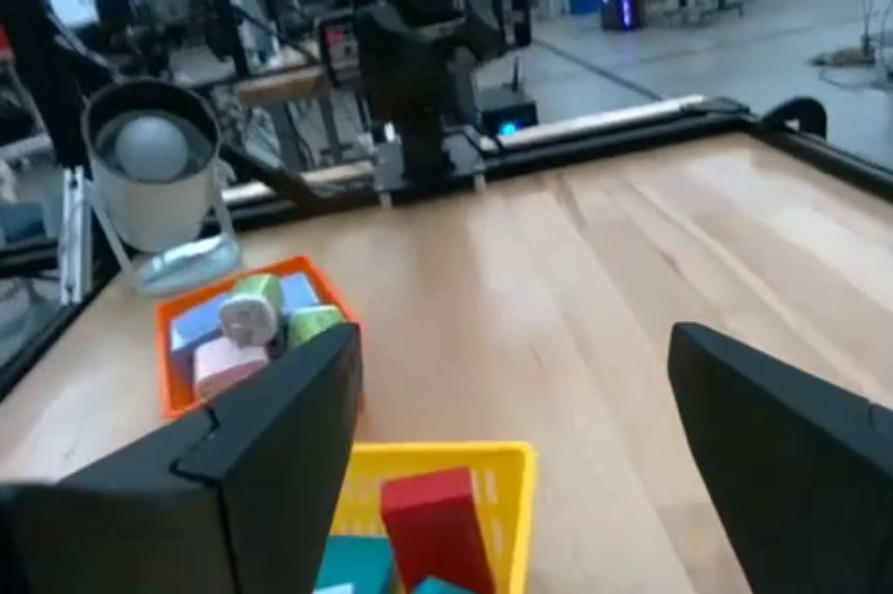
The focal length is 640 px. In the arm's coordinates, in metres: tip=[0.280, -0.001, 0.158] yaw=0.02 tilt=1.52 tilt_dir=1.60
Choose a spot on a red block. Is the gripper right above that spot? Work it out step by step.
Red block: pixel (430, 518)
Going straight down, the gripper lands: below the image
Offset right in the image ≈ -0.044 m
Offset up in the image ≈ 0.075 m
Image right, in the arm's axes = (cos(yaw), sin(yaw)) = (cos(0.02), sin(0.02)) = (1.000, 0.020)
Image up, in the arm's axes = (-sin(yaw), cos(yaw)) = (-0.020, 1.000)
Move = offset right * image right + offset up * image up = -0.044 * (1.000, 0.020) + 0.075 * (-0.020, 1.000) = (-0.045, 0.074) m
New position = tip + move = (0.280, -0.001) + (-0.045, 0.074) = (0.235, 0.073) m
Length of the move = sqrt((-0.045)^2 + 0.074^2) = 0.087 m
Lined up (within 0.02 m)? 0.087 >= 0.02, so no
